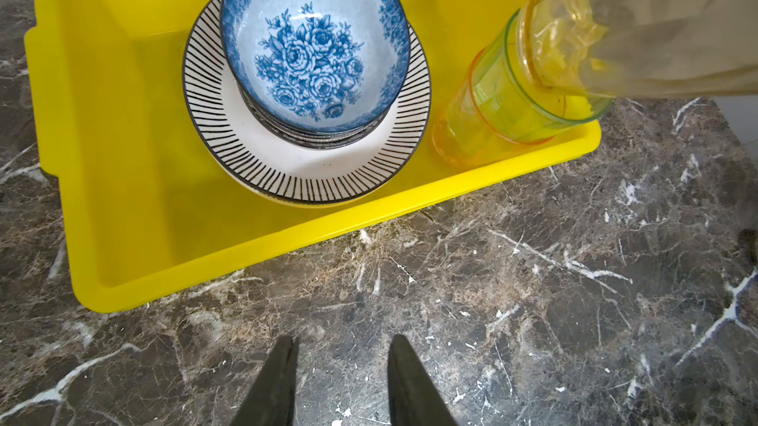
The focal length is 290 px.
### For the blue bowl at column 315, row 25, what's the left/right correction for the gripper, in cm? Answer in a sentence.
Taken left-right from the claw, the blue bowl at column 315, row 25 is located 1.8 centimeters to the left.

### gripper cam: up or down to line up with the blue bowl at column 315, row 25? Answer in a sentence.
To aim directly at the blue bowl at column 315, row 25, the end effector must shift, in its own camera frame, up.

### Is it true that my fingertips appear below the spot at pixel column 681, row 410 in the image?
No.

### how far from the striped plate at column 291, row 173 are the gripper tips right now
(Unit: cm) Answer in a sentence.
The striped plate at column 291, row 173 sits 16.4 centimeters from the gripper's fingertips.

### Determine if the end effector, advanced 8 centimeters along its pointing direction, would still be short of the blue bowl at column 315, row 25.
yes

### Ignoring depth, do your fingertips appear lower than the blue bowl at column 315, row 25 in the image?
Yes.

